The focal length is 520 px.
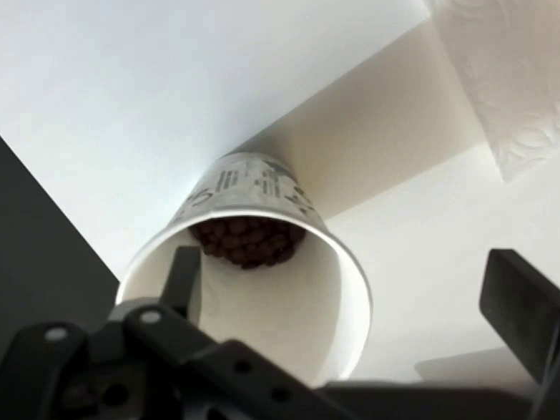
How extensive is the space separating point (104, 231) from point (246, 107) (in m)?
0.106

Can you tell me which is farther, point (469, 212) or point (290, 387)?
point (469, 212)

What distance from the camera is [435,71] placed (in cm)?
26.7

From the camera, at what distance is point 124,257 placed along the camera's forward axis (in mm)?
295

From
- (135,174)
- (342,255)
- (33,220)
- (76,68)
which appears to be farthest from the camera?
(33,220)

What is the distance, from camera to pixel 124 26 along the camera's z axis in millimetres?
251

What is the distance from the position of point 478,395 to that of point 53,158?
243 mm

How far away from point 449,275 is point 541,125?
0.094 meters

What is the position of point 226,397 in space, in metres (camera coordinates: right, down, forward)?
(-0.009, 0.030, 0.084)

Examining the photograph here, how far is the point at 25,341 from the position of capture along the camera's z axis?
0.332 ft

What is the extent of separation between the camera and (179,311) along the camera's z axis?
0.403ft

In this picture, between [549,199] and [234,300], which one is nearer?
[234,300]

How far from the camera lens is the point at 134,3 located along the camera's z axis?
24.8cm

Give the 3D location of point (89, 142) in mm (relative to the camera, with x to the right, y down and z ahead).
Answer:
(-101, -36, 270)

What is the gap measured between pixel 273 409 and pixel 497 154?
24.0 centimetres

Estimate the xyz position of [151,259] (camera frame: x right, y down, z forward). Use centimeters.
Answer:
(-4.7, 1.8, 19.0)

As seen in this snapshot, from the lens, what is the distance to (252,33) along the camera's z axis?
256mm

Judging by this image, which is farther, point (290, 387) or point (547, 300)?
point (547, 300)

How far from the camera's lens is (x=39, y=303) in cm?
63.1

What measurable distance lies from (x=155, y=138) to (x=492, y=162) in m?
0.178

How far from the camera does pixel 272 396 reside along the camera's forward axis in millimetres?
84

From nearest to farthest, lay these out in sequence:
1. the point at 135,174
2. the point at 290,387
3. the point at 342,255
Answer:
the point at 290,387
the point at 342,255
the point at 135,174

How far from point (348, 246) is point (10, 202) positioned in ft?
1.478
